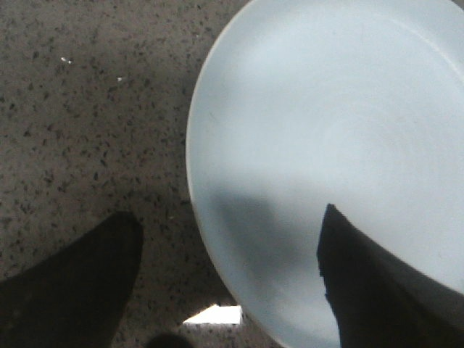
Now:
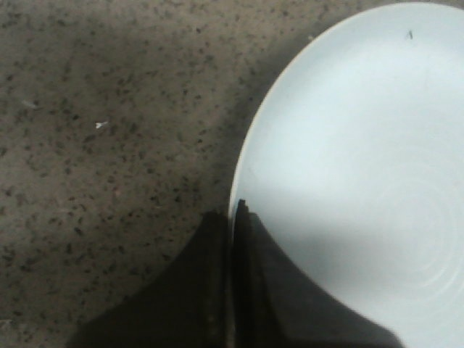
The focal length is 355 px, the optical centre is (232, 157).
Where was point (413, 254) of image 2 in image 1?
[386, 202]
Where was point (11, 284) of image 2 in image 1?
[48, 199]
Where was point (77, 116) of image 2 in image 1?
[103, 71]
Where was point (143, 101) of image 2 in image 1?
[156, 62]
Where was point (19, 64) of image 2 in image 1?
[60, 29]
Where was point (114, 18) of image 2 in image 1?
out of view
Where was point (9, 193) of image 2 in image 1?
[49, 129]
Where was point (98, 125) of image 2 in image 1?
[120, 79]
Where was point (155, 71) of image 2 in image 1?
[167, 39]
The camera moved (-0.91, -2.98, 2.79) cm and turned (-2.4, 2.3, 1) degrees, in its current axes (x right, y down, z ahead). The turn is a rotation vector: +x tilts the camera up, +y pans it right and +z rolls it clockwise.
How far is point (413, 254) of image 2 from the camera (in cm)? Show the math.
Match in image 1: (386, 202)
Lens distortion: small
Without the rotation = (386, 202) rotated by (2.4, -2.3, -1) degrees = (369, 184)
Disparity in y = 184 - 254 = -70 px
Pixels from centre = 184 - 157 = 27 px
Depth = (focal length · move down - pixels from centre · move ahead) / disparity = (355 · (-2.98) - 27 · 2.79) / (-70) = (-1057.9 - 75.33) / (-70) = -1133.23 / (-70) = 16.2 cm
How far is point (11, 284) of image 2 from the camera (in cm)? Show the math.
Match in image 1: (48, 199)
Lens distortion: small
Without the rotation = (48, 199) rotated by (2.4, -2.3, -1) degrees = (31, 188)
Disparity in y = 188 - 284 = -96 px
Pixels from centre = 188 - 157 = 31 px
Depth = (focal length · move down - pixels from centre · move ahead) / disparity = (355 · (-2.98) - 31 · 2.79) / (-96) = (-1057.9 - 86.49) / (-96) = -1144.39 / (-96) = 11.9 cm
